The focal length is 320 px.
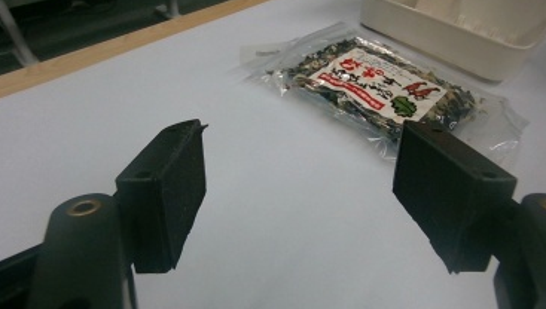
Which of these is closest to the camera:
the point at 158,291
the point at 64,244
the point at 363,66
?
the point at 64,244

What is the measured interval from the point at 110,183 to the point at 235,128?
0.378 feet

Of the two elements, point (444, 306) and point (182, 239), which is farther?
point (444, 306)

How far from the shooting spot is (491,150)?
0.30m

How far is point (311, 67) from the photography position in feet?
1.19

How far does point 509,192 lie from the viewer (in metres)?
0.07

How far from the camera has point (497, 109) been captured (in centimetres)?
32.8

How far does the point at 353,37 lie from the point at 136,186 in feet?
1.34

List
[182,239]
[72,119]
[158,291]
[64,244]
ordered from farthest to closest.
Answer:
[72,119], [158,291], [182,239], [64,244]

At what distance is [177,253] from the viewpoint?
0.08 meters

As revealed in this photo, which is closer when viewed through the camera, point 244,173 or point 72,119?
point 244,173

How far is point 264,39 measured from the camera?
426 mm

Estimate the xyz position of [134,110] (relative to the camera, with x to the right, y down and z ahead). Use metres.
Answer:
(-0.133, -0.042, 0.314)

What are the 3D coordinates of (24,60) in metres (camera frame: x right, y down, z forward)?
(-1.079, -0.411, 1.425)

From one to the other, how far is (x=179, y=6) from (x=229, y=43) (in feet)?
5.85

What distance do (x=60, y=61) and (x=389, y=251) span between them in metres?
0.41

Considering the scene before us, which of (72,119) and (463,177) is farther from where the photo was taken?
(72,119)

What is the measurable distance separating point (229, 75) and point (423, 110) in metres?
0.21

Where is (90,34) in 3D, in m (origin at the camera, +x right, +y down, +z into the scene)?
(-0.949, -0.622, 1.695)

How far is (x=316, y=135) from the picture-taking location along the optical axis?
306 millimetres

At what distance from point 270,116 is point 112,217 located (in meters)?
0.26

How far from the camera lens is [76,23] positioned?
1773 millimetres

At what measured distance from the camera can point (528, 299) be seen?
59 mm
